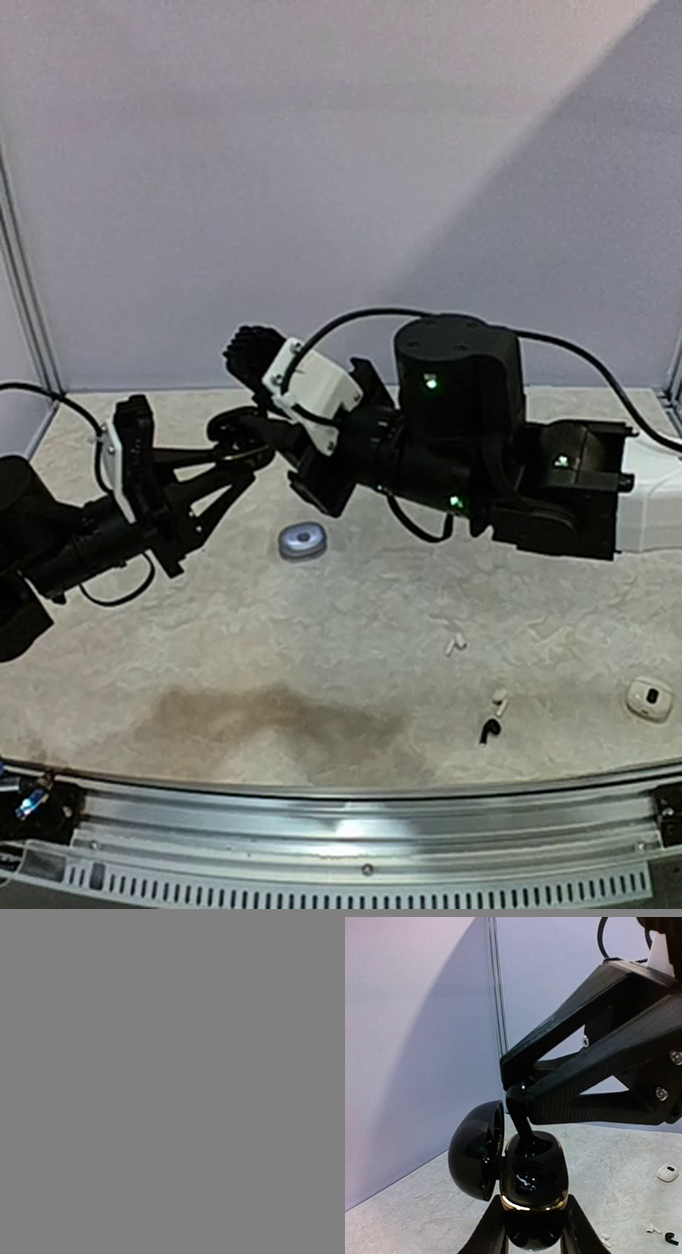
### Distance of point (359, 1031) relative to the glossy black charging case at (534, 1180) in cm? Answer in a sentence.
Taking depth into account, the glossy black charging case at (534, 1180) and point (359, 1031) are 59.2 centimetres apart.

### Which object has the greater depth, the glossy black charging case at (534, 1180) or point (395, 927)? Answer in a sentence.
Comparing the glossy black charging case at (534, 1180) with point (395, 927), the object at greater depth is point (395, 927).

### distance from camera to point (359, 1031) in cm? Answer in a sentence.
From the viewpoint of this photo, point (359, 1031) is 49.8 centimetres away.

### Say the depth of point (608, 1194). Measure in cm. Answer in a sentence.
From the viewpoint of this photo, point (608, 1194) is 44.4 centimetres away.

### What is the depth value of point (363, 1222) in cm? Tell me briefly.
The camera sees point (363, 1222) at a depth of 41.3 centimetres.

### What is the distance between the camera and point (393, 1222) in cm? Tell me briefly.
The scene depth at point (393, 1222) is 42.1 centimetres.

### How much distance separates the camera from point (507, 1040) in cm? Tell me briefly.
Point (507, 1040) is at a depth of 96.1 centimetres.

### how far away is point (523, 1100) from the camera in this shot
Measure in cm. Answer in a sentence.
In this image, the depth of point (523, 1100) is roughly 8.8 centimetres.

